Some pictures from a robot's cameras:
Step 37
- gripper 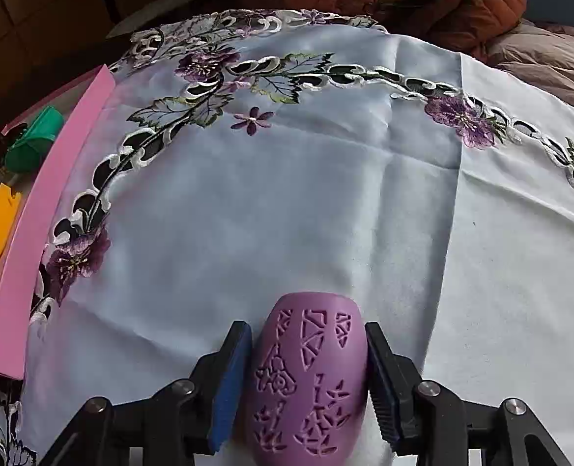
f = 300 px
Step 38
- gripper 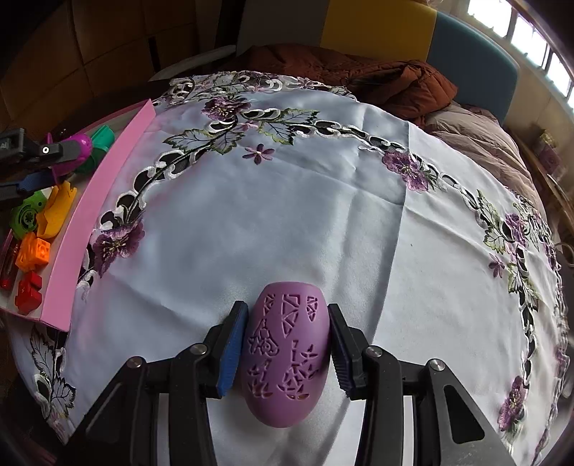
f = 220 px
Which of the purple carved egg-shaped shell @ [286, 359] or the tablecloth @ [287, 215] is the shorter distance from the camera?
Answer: purple carved egg-shaped shell
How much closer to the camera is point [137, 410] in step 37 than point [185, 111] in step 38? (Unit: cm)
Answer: 15.6
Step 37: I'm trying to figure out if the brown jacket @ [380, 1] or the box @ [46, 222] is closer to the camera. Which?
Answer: box
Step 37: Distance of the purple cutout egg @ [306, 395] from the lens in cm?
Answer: 8.4
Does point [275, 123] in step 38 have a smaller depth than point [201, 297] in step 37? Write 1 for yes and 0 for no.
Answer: 0
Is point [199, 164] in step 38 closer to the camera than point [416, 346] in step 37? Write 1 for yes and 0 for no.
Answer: 0
